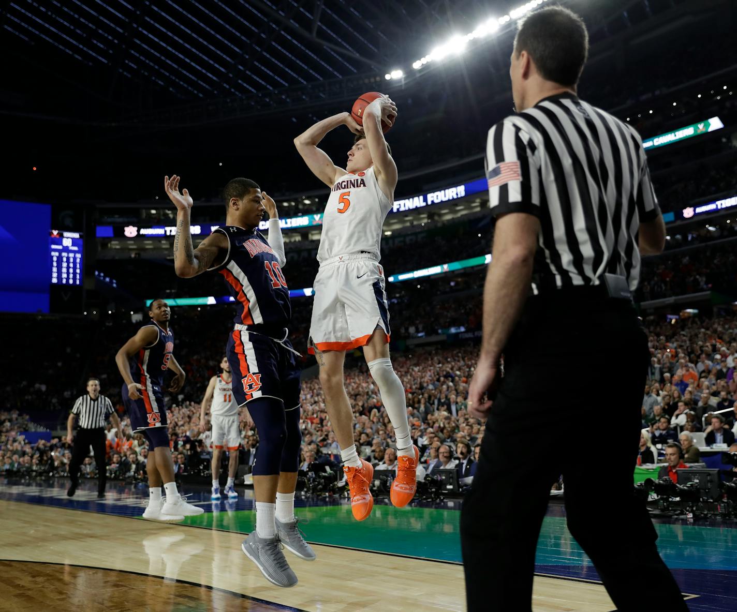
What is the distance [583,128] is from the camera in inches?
75.9

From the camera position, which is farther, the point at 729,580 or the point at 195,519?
the point at 195,519

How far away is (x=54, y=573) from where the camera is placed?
15.4 feet

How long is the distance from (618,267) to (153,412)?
6291 mm

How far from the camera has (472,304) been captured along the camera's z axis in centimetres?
3144

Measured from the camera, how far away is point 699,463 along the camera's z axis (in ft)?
28.0

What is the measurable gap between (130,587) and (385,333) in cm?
233

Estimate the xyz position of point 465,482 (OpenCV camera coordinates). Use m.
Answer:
(1.47, 2.70, 10.09)

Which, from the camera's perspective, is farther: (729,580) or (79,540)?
(79,540)

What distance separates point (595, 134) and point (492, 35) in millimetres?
25673

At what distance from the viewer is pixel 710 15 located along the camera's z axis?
29078 mm

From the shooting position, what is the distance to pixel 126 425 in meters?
22.5

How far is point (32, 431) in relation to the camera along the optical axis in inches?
1112

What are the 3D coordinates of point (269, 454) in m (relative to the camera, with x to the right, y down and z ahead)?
(-0.59, 0.89, 3.95)

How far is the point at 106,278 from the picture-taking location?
3703 centimetres

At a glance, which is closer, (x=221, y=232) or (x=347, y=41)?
(x=221, y=232)

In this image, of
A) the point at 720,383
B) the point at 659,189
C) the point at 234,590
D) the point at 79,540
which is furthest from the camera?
the point at 659,189

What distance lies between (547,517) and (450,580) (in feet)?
13.9

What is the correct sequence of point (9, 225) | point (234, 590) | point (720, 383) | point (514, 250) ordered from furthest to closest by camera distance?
point (9, 225), point (720, 383), point (234, 590), point (514, 250)

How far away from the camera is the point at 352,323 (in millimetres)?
4062

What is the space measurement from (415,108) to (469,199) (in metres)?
9.04

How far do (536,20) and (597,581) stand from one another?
141 inches

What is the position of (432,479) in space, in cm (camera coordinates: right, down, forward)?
(99, 267, 1013)
